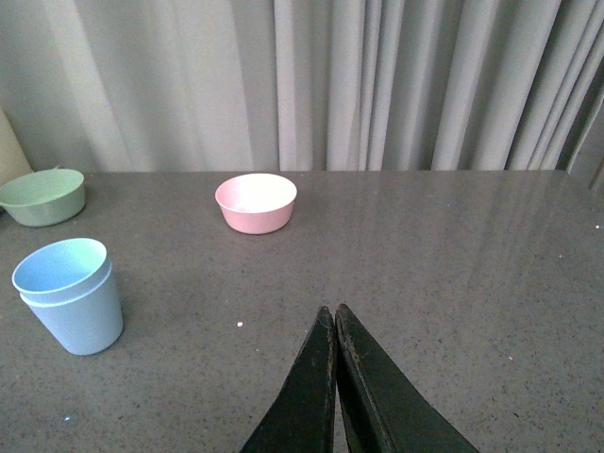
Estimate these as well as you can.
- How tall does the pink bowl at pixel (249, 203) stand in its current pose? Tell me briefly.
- It stands 1.7 inches high.
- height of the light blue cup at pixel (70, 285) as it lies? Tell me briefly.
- Its top is 3.7 inches up.
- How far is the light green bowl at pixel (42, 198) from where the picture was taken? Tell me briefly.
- Maybe 24.2 inches.
